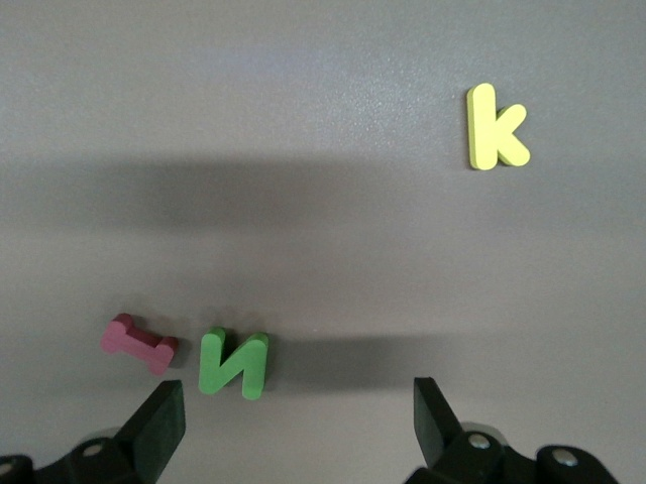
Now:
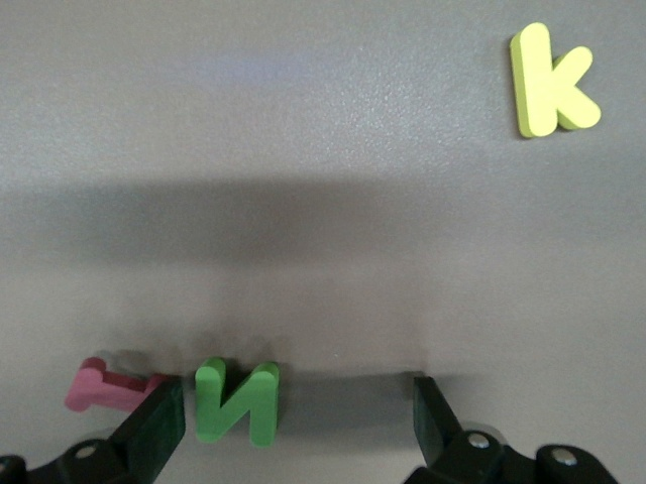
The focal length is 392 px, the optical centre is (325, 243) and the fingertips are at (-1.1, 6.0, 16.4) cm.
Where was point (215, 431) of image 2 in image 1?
[214, 384]
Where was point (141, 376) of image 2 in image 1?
[157, 334]
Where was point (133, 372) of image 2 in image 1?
[151, 327]
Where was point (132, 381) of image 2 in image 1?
[150, 338]
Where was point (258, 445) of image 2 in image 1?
[249, 397]
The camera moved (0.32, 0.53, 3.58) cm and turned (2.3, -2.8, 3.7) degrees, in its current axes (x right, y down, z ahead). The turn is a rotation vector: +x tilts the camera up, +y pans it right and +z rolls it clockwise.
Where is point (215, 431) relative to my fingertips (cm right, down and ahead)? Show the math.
Same point in image 1: (214, 384)
Lens distortion: small
Corrected for the turn = (214, 384) rotated by (-2.3, 2.8, -3.7) degrees = (243, 407)
Parallax in x = 243 − 215 = 28 px
Pixels from centre = 243 − 325 = -82 px
Depth = (focal length × move right − pixels from centre × move ahead) ÷ parallax = (392 × 0.32 − (-82) × 3.58) ÷ 28 = (125.44 − (-293.56)) ÷ 28 = 419 ÷ 28 = 15.0 cm
Right of the camera = (x − centre x) × depth ÷ focal length = (215 − 325) × 15.0 ÷ 392 = -4.2 cm
Down from the camera = (y − centre y) × depth ÷ focal length = (431 − 243) × 15.0 ÷ 392 = 7.2 cm
Offset = (right, down, depth) − fingertips = (-4.2, 7.2, 15.0) − (-1.1, 6.0, 16.4) = (-3.1, 1.2, -1.4) cm
Between the fingers? maybe
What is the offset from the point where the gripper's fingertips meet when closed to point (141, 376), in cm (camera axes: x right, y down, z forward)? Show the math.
Same point in image 1: (157, 334)
Lens distortion: small
Corrected for the turn = (157, 334) rotated by (-2.3, 2.8, -3.7) degrees = (184, 359)
Parallax in x = 184 − 141 = 43 px
Pixels from centre = 184 − 325 = -141 px
Depth = (focal length × move right − pixels from centre × move ahead) ÷ parallax = (392 × 0.32 − (-141) × 3.58) ÷ 43 = (125.44 − (-504.78)) ÷ 43 = 630.22 ÷ 43 = 14.7 cm
Right of the camera = (x − centre x) × depth ÷ focal length = (141 − 325) × 14.7 ÷ 392 = -6.9 cm
Down from the camera = (y − centre y) × depth ÷ focal length = (376 − 243) × 14.7 ÷ 392 = 5.0 cm
Offset = (right, down, depth) − fingertips = (-6.9, 5.0, 14.7) − (-1.1, 6.0, 16.4) = (-5.8, -1.0, -1.7) cm
Between the fingers? no
